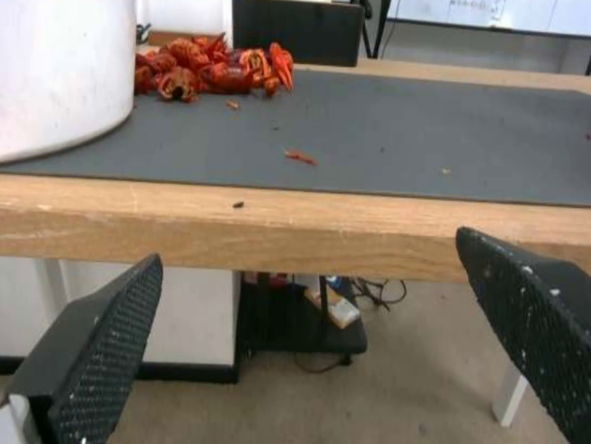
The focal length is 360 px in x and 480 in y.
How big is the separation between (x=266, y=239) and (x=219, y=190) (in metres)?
0.04

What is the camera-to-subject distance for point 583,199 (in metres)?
0.23

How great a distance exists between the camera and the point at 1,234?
0.17 metres

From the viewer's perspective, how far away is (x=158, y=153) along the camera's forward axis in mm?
229

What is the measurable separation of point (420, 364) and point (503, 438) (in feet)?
0.90

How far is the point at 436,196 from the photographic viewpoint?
0.21m

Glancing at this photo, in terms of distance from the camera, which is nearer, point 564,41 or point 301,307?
point 301,307

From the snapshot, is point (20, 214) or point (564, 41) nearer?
point (20, 214)

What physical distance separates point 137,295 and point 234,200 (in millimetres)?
93

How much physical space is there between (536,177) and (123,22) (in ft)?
0.96

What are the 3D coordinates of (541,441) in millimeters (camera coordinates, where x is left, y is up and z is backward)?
(-719, -482, -1072)

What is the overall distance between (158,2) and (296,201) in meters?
0.67

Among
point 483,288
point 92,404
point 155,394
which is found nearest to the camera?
point 92,404

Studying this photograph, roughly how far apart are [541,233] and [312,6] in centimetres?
51.6

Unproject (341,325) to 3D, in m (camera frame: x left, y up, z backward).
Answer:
(-0.155, -0.265, -1.223)

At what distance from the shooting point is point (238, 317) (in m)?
1.20

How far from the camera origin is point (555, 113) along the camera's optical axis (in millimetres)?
434

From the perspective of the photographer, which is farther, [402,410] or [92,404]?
[402,410]

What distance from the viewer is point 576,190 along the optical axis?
0.24 metres

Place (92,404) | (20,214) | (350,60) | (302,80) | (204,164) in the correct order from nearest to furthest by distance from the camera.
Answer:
(92,404)
(20,214)
(204,164)
(302,80)
(350,60)

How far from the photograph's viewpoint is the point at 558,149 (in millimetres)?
312

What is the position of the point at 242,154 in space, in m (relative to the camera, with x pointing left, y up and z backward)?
(0.036, 0.034, -0.240)

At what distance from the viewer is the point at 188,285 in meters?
0.98
